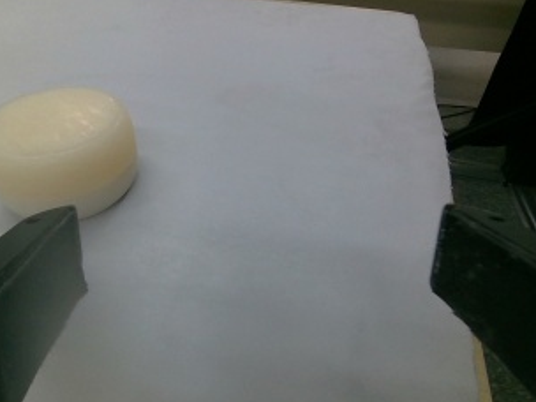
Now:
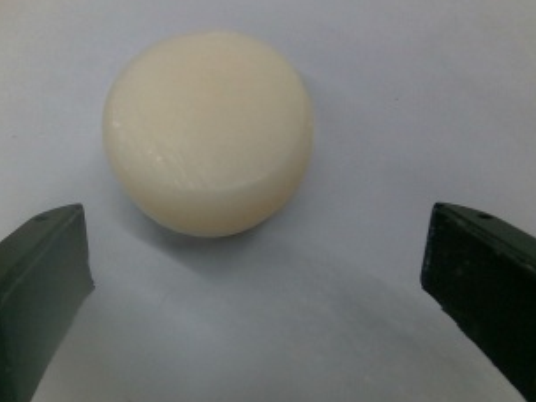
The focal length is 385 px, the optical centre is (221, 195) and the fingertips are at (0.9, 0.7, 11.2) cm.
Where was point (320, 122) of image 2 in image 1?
[148, 145]
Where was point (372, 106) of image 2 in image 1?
[189, 133]
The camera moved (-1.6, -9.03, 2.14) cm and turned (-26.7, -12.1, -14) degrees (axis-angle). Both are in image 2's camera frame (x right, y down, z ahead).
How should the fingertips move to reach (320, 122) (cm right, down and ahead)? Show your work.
Match in image 1: (148, 145)
Lens distortion: small
With the camera's turn undone = (148, 145) rotated by (26.7, 12.1, 14) degrees = (267, -72)
Disparity in y = -72 − 122 = -194 px
Pixels from centre = -72 − 195 = -267 px
Depth = (focal length × move down − pixels from centre × move ahead) ÷ disparity = (385 × (-9.03) − (-267) × 2.14) ÷ (-194) = (-3476.55 − (-571.38)) ÷ (-194) = -2905.17 ÷ (-194) = 15.0 cm
Right of the camera = (x − centre x) × depth ÷ focal length = (320 − 221) × 15.0 ÷ 385 = 3.9 cm
Down from the camera = (y − centre y) × depth ÷ focal length = (122 − 195) × 15.0 ÷ 385 = -2.8 cm
From the fingertips = (right, down, depth) − fingertips = (3.9, -2.8, 15.0) − (0.9, 0.7, 11.2) = (3.0, -3.5, 3.8) cm
Between the fingers? no
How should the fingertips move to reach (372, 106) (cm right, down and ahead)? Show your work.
Match in image 1: (189, 133)
Lens distortion: small
With the camera's turn undone = (189, 133) rotated by (26.7, 12.1, 14) degrees = (319, -80)
Disparity in y = -80 − 106 = -186 px
Pixels from centre = -80 − 195 = -275 px
Depth = (focal length × move down − pixels from centre × move ahead) ÷ disparity = (385 × (-9.03) − (-275) × 2.14) ÷ (-186) = (-3476.55 − (-588.5)) ÷ (-186) = -2888.05 ÷ (-186) = 15.5 cm
Right of the camera = (x − centre x) × depth ÷ focal length = (372 − 221) × 15.5 ÷ 385 = 6.1 cm
Down from the camera = (y − centre y) × depth ÷ focal length = (106 − 195) × 15.5 ÷ 385 = -3.6 cm
From the fingertips = (right, down, depth) − fingertips = (6.1, -3.6, 15.5) − (0.9, 0.7, 11.2) = (5.2, -4.3, 4.3) cm
Between the fingers? no
